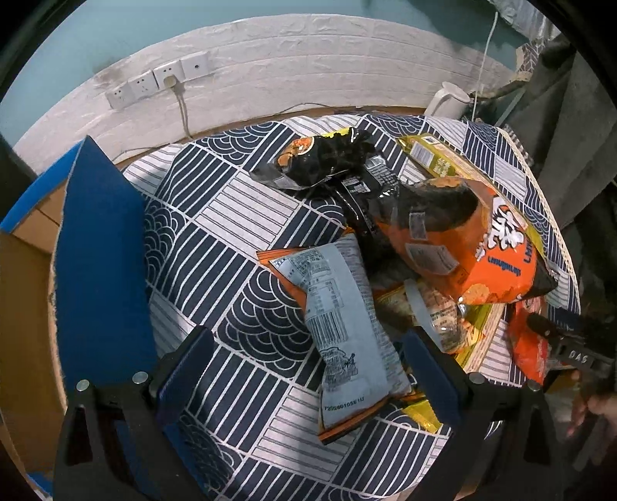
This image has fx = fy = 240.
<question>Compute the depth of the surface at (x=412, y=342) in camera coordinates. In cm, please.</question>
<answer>Somewhere near 9.6 cm.</answer>
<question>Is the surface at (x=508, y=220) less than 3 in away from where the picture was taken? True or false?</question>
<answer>False.</answer>
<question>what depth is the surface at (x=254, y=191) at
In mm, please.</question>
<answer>It's about 219 mm away.</answer>
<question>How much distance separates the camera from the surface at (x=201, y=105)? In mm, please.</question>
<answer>The surface at (x=201, y=105) sits about 578 mm away.</answer>
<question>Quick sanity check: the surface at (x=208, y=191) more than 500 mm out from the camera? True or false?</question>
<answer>False.</answer>
